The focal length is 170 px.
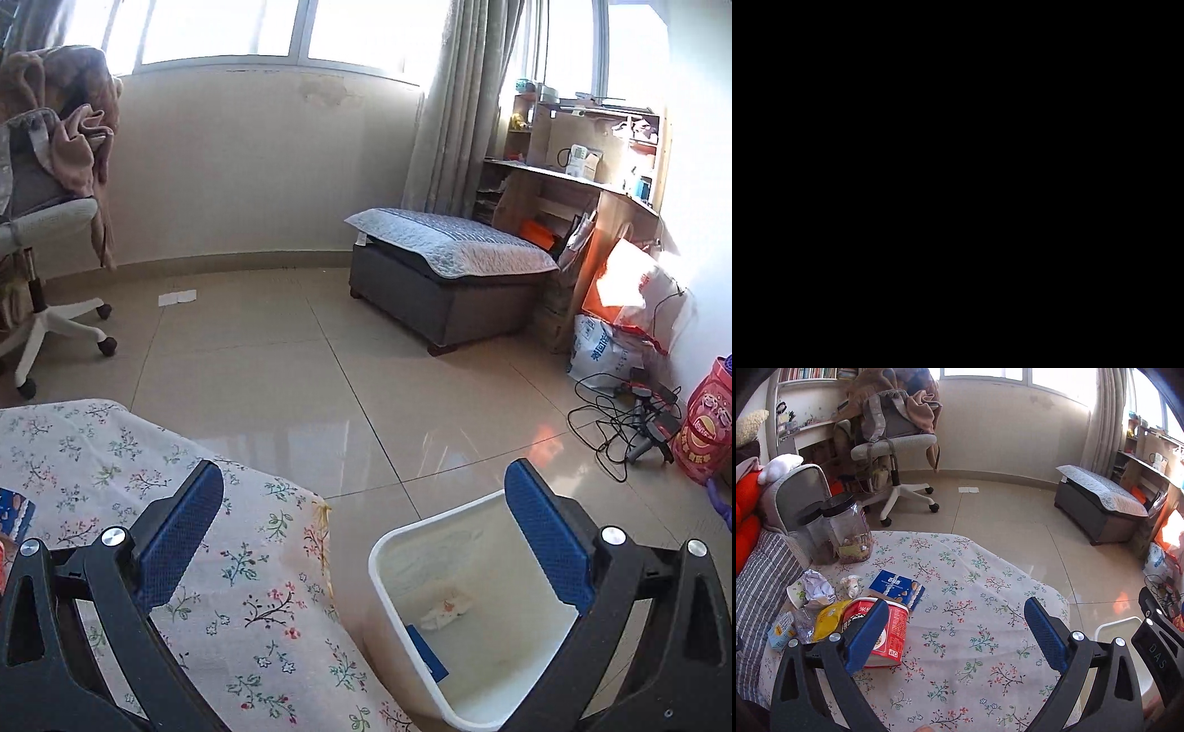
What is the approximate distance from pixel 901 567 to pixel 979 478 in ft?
4.81

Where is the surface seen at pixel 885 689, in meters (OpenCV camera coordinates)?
(-0.109, 0.207, 0.185)

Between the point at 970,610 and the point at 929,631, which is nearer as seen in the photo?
the point at 929,631

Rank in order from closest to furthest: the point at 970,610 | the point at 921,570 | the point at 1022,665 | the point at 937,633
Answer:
the point at 1022,665 → the point at 937,633 → the point at 970,610 → the point at 921,570

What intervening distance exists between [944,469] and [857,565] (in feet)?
4.81

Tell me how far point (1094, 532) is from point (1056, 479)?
0.89m

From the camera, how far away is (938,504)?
1.17 m

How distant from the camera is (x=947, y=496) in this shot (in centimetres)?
126.9

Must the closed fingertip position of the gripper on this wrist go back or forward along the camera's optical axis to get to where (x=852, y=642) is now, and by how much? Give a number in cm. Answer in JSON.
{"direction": "back", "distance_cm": 6.8}

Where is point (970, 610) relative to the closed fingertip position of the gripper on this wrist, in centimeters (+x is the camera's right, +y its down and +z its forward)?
(2.4, 6.8, 16.9)

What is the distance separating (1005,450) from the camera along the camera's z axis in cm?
135.8

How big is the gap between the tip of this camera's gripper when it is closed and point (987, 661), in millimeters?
167

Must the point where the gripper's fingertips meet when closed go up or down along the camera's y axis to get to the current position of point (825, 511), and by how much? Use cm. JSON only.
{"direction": "up", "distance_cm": 12.6}

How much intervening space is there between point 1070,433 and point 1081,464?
0.35m

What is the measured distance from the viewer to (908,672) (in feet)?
0.69

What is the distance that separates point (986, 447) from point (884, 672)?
5.579ft

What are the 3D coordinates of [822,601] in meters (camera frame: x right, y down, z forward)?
(-0.261, 0.093, 0.250)

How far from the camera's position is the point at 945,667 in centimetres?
22.1

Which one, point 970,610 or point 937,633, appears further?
point 970,610

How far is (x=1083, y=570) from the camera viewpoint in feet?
2.32

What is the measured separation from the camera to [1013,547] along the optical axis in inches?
32.94

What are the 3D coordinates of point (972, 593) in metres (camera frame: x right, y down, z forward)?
(0.031, 0.079, 0.332)

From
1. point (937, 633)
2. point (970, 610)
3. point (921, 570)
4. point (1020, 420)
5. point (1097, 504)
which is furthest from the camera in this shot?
point (1020, 420)

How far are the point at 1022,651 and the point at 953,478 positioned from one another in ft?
5.41

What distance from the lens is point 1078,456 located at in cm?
118.8

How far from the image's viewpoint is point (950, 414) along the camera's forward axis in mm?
1187

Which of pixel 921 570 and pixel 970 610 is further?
pixel 921 570
